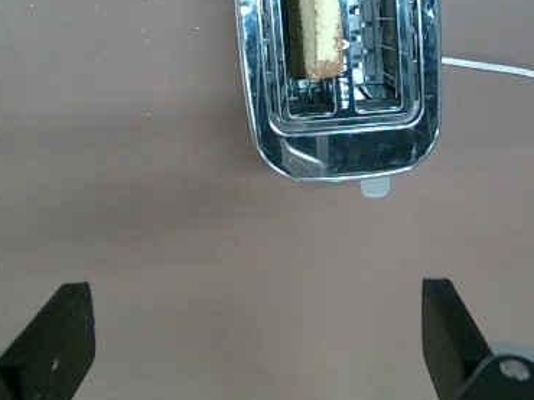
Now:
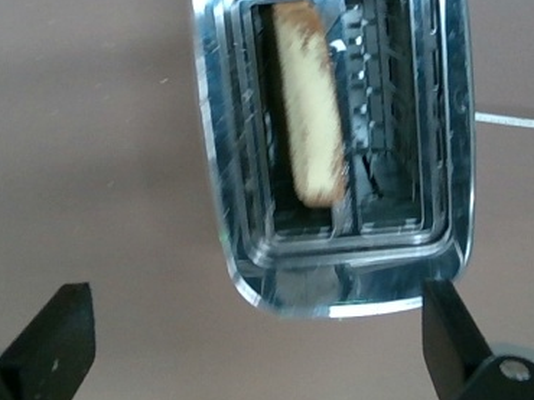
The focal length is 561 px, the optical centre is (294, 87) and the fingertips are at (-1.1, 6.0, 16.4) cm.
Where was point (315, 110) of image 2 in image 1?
out of view
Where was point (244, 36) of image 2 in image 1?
out of view
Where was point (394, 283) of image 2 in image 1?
[380, 154]
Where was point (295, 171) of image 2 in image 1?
[307, 55]
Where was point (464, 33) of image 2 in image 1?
out of view
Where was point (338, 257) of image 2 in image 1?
[338, 128]
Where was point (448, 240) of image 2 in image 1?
[421, 117]
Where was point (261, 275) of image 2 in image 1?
[281, 142]
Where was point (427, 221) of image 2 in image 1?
[405, 104]
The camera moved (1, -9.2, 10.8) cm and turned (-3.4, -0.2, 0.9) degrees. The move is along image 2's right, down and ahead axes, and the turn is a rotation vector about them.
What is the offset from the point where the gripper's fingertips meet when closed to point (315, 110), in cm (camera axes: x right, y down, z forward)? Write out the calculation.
Match in image 1: out of view, so can't triangulate
Depth ~ 26.5 cm
Right of the camera = (x - centre x) * depth / focal length = (315 - 294) * 26.5 / 561 = 1.0 cm
Down from the camera = (y - centre y) * depth / focal length = (110 - 87) * 26.5 / 561 = 1.1 cm
From the fingertips = (right, down, depth) - fingertips = (1.0, 1.1, 26.5) - (-1.1, 6.0, 16.4) = (2.1, -4.9, 10.1) cm
Between the fingers? no
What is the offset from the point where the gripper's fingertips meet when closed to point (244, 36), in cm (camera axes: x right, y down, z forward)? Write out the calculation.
Match in image 1: out of view, so can't triangulate
Depth ~ 30.6 cm
Right of the camera = (x - centre x) * depth / focal length = (244 - 294) * 30.6 / 561 = -2.7 cm
Down from the camera = (y - centre y) * depth / focal length = (36 - 87) * 30.6 / 561 = -2.8 cm
From the fingertips = (right, down, depth) - fingertips = (-2.7, -2.8, 30.6) - (-1.1, 6.0, 16.4) = (-1.6, -8.8, 14.2) cm
Between the fingers? no
